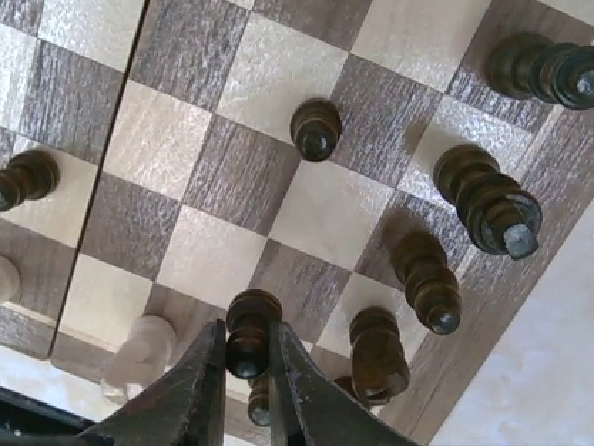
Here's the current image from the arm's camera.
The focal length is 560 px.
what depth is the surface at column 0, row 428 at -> Roughly 25 cm.
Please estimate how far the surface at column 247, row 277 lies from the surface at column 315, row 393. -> Roughly 10 cm.
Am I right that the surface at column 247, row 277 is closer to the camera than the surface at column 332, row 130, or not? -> No.
